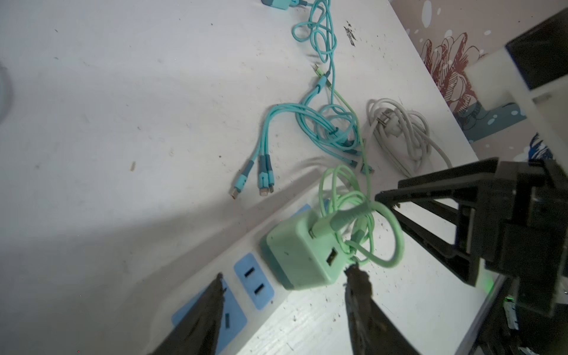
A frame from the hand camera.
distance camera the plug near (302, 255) 5.0 inches
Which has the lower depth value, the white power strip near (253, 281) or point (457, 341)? The white power strip near (253, 281)
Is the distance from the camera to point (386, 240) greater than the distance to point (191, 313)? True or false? True
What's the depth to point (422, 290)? 10.0 inches
